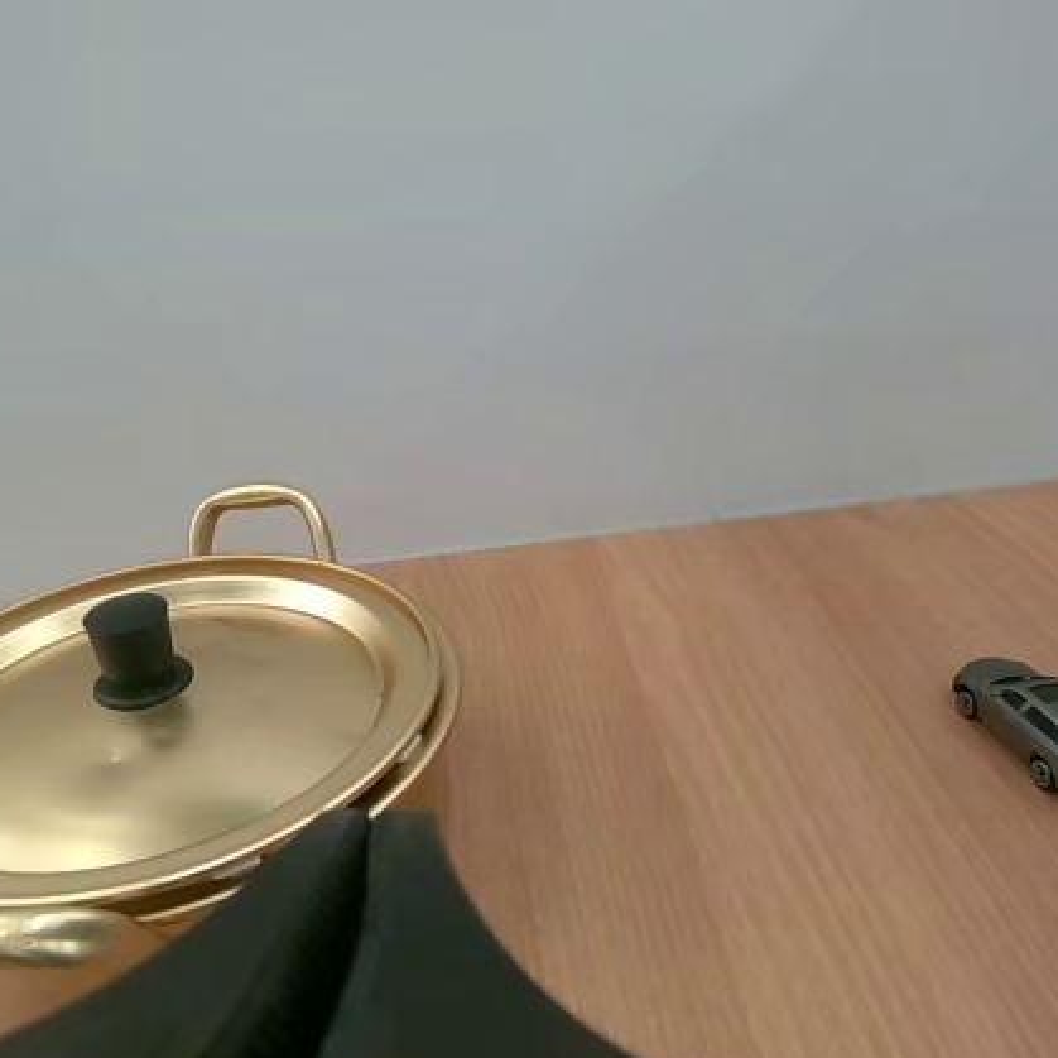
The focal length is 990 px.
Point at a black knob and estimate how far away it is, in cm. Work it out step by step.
Pixel: (130, 632)
Edges: (114, 597), (150, 704)
Size in pixels = sqrt((150 - 114)^2 + (704 - 597)^2) = 113 px
True size: about 3.2 cm
Distance = focal length * true size / size in pixels = 990 * 3.2 / 113 = 28.0 cm
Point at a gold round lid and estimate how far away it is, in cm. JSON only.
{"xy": [56, 758], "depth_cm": 25.6}
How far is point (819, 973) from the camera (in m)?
0.26
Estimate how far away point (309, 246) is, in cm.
42.5
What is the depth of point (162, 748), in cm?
25.5
